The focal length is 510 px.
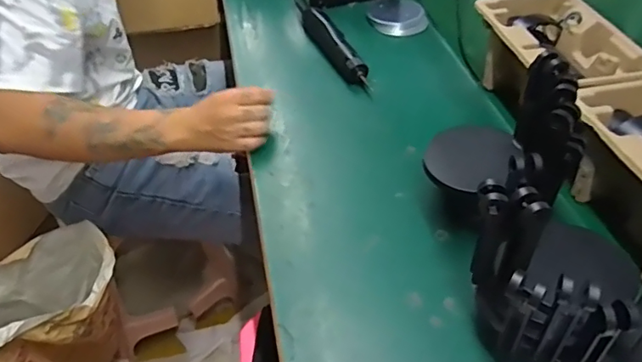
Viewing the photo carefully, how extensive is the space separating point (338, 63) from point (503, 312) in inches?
18.61

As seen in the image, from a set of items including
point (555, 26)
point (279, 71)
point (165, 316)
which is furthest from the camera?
point (165, 316)

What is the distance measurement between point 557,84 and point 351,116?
30.7 centimetres

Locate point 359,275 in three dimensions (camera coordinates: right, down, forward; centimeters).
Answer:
(4.0, 10.0, 53.6)

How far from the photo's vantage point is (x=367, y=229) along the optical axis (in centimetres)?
57.7

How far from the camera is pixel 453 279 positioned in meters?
0.520

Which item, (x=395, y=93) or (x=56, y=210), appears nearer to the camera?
(x=395, y=93)

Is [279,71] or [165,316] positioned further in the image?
[165,316]

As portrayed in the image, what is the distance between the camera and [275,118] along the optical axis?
0.715 metres

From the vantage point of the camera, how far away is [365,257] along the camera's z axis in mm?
552

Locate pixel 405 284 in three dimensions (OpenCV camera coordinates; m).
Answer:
(0.087, 0.106, 0.526)

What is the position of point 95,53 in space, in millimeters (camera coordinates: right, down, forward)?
(-360, -204, 813)

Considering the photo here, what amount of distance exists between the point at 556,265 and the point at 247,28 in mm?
706

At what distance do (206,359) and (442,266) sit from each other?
33.38 inches

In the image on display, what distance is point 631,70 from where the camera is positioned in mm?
613

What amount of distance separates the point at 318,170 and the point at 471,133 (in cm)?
19.4

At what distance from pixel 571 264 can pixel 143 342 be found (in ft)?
3.689

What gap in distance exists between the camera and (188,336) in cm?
125.4

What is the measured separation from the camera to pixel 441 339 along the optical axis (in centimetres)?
47.6

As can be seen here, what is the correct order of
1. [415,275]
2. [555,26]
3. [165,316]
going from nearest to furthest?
[415,275], [555,26], [165,316]

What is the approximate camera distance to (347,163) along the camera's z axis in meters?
0.656

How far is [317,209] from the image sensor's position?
59.8cm

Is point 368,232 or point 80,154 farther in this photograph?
point 80,154
